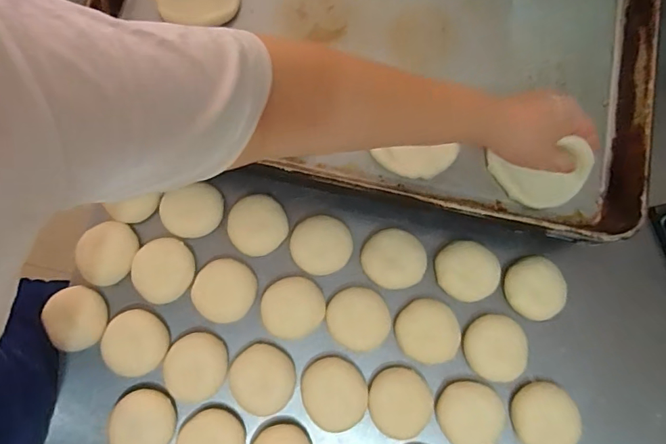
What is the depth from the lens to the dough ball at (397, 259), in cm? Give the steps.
Opposite edges: (359, 259), (427, 259)
Real size parallel to the image plane ≈ 7.4 cm
Apparent size = 427 − 359 = 68 px
Focal length ≈ 460 px
Distance from the camera = focal length × real size ÷ apparent size = 460 × 7.4 ÷ 68 = 50.1 cm
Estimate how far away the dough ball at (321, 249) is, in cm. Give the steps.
Opposite edges: (289, 245), (353, 245)
Real size parallel to the image plane ≈ 7.1 cm
Apparent size = 353 − 289 = 64 px
Distance from the camera = focal length × real size ÷ apparent size = 460 × 7.1 ÷ 64 = 51.0 cm
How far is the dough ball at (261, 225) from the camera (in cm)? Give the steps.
Opposite edges: (257, 194), (257, 257)
Real size parallel to the image plane ≈ 7.0 cm
Apparent size = 257 − 194 = 63 px
Distance from the camera = focal length × real size ÷ apparent size = 460 × 7.0 ÷ 63 = 51.1 cm
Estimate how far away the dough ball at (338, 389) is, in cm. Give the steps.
Opposite edges: (334, 355), (334, 433)
Real size parallel to the image plane ≈ 8.0 cm
Apparent size = 433 − 355 = 78 px
Distance from the camera = focal length × real size ÷ apparent size = 460 × 8.0 ÷ 78 = 47.2 cm
